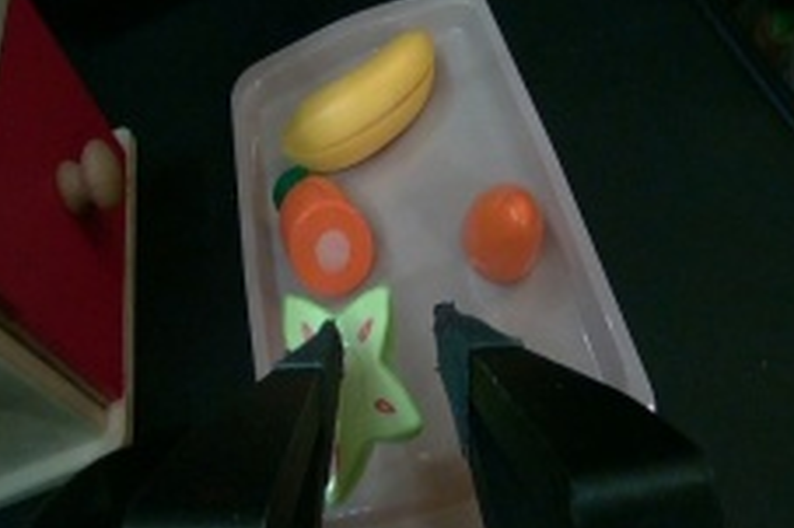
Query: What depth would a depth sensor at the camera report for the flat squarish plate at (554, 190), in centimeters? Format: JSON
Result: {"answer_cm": 24.2}
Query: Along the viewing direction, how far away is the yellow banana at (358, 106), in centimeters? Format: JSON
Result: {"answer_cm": 26.1}
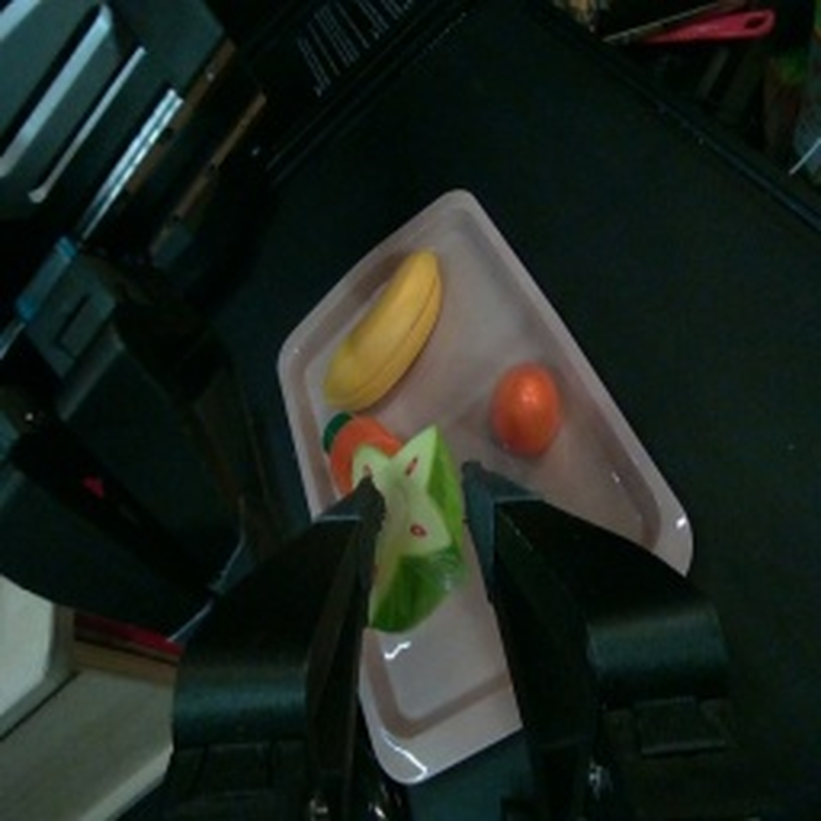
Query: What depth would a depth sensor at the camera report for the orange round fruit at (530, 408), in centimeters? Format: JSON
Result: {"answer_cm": 21.9}
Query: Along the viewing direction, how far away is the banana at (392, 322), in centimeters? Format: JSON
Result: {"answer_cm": 26.9}
